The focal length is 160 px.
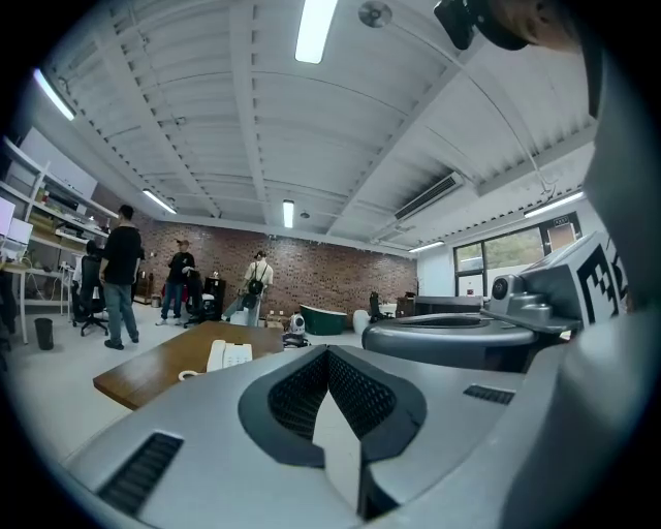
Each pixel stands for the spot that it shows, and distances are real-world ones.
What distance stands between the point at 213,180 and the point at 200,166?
373mm

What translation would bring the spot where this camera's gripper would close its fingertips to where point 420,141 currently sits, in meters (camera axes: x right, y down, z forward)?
(1.034, -1.432, 1.228)

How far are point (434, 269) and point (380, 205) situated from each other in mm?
2894

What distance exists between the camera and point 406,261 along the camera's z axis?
4.730 m

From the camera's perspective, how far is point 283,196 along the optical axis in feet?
9.194

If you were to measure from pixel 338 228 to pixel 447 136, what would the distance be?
3024mm

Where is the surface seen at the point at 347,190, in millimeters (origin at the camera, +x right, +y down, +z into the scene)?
(327, -1245, 2528)

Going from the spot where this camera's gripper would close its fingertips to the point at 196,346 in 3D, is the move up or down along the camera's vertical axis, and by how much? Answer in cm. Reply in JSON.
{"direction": "down", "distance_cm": 33.4}

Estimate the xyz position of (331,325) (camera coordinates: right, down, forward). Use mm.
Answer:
(56, 1434, 3380)

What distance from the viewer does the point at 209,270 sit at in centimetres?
349.8

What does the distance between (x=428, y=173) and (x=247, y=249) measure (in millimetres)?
4194

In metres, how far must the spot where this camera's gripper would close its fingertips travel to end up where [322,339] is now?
3.311

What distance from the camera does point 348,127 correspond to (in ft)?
4.492

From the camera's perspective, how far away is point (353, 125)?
4.392 ft

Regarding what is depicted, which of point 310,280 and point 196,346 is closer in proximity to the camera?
point 196,346

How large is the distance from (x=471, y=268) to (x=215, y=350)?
5.055 m

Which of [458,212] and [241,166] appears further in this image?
[458,212]

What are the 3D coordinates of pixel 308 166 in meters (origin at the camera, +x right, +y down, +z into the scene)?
(-0.291, -1.383, 2.025)

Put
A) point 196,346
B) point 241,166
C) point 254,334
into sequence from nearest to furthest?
point 196,346, point 254,334, point 241,166

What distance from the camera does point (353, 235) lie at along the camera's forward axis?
4.306 metres

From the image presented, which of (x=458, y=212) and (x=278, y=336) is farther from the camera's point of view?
(x=458, y=212)

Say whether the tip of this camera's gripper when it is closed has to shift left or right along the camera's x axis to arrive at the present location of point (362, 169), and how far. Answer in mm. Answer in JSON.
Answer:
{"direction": "right", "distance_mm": 471}

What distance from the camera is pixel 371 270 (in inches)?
172.80

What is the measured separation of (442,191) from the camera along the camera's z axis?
1715 mm

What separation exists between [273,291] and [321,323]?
148.1 cm

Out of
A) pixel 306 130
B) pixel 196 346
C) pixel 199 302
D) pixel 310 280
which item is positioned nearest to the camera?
pixel 196 346

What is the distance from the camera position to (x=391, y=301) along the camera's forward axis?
4343 millimetres
